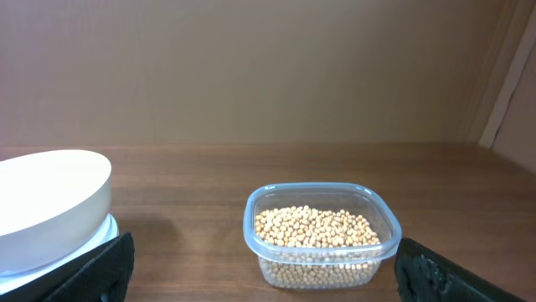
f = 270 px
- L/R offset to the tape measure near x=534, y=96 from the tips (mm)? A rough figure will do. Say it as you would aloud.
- No tape measure visible
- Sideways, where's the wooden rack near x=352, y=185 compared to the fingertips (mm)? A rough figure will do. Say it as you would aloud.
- Wooden rack not found
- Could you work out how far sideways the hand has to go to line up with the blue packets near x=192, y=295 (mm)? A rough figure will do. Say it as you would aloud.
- Not in view
